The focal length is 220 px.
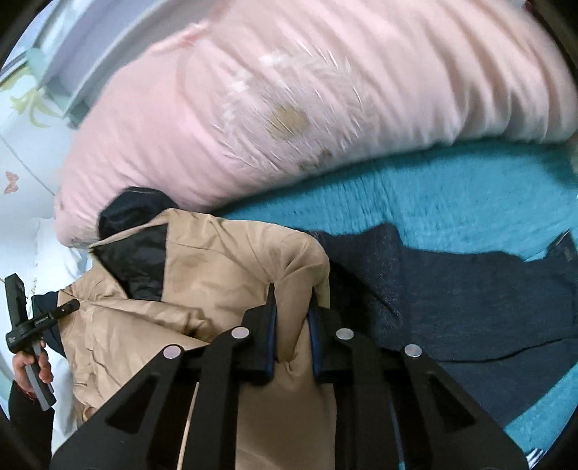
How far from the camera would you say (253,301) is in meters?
0.164

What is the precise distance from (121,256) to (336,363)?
0.266 meters

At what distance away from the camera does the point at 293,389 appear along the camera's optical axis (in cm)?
7.2

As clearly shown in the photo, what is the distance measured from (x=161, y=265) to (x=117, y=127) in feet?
0.644

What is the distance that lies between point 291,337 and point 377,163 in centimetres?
22.2

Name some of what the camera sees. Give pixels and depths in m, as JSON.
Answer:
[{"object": "dark navy garment", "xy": [452, 300], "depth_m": 0.139}, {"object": "teal bedspread", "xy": [452, 203], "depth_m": 0.185}]

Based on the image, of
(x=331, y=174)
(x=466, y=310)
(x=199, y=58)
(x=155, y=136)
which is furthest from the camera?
(x=331, y=174)

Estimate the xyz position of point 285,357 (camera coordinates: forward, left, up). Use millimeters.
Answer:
(84, 2, -51)

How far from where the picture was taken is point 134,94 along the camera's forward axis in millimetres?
192

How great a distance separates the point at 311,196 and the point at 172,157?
16.0cm

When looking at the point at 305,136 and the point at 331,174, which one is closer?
the point at 305,136

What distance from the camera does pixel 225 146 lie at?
0.604ft

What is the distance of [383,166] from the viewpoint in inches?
9.19

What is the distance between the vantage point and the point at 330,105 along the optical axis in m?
0.146

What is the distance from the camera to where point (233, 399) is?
5.0cm

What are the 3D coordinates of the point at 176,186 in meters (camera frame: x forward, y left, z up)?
(0.216, 0.123, 0.054)

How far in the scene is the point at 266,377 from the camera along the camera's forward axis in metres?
0.063

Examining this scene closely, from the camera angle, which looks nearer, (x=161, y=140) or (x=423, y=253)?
(x=423, y=253)
